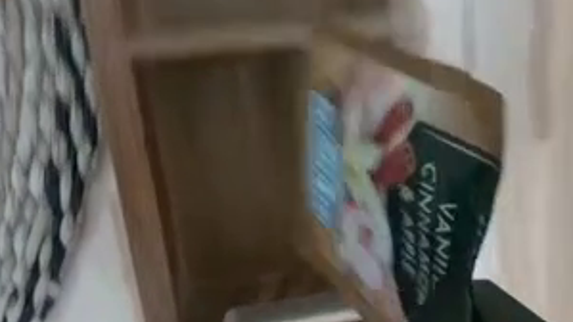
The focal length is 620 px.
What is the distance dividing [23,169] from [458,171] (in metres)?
0.147

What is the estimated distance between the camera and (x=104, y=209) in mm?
211

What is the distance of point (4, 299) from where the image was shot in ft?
0.684

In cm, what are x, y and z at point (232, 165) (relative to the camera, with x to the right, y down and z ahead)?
(-1.6, 0.2, 20.6)

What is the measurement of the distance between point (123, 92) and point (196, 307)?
0.068 meters

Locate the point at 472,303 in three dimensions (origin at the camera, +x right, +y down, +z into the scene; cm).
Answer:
(2.8, 2.1, 8.9)

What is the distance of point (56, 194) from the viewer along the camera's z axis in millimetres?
205

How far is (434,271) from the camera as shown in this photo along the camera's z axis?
0.107 meters

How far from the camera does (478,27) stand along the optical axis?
0.211m

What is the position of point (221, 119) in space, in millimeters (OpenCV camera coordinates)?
(-19, -13, 204)

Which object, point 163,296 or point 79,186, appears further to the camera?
point 79,186

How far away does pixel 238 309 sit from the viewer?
18.4 cm

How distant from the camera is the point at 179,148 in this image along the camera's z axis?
0.204 meters

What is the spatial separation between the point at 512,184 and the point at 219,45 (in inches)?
4.82

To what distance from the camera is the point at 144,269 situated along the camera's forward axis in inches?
6.53

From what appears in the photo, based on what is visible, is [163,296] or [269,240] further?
[269,240]

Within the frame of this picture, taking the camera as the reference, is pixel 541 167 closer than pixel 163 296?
No

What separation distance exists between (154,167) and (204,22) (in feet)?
0.173

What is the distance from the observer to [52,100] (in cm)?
20.0

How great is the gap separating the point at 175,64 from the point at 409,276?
0.112 m

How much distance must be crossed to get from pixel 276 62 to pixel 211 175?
4.1 centimetres
